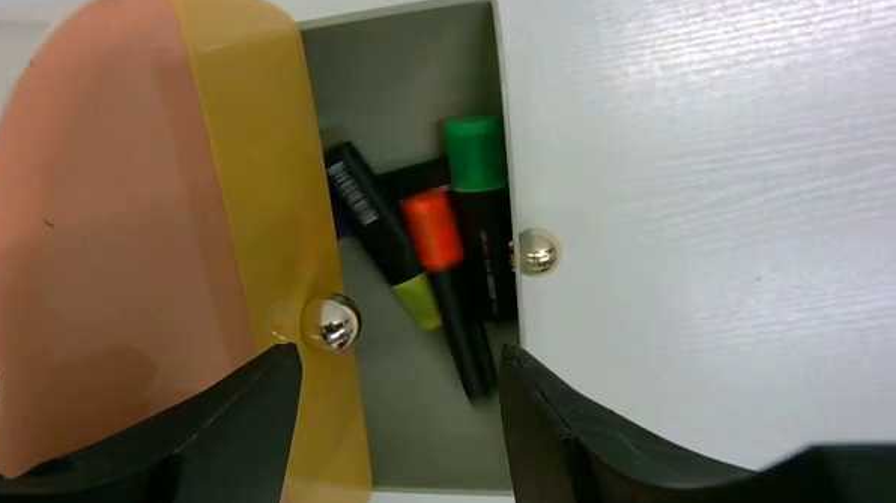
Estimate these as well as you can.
The camera sees the orange-capped highlighter at (432, 227) at a depth of 27.6 cm.
The camera sees the yellow-capped highlighter at (417, 302) at a depth of 29.8 cm.
The camera sees the yellow strip at (259, 134) at a depth of 18.4 cm.
The camera sees the green-capped highlighter at (472, 153) at a depth of 26.0 cm.
The camera sees the open bin at (417, 89) at a depth of 26.4 cm.
The TCP must translate sideways to align with the orange-capped highlighter at (432, 227), by 1.3 cm to the right.
The lateral correction needed for the green-capped highlighter at (472, 153) is to the right.
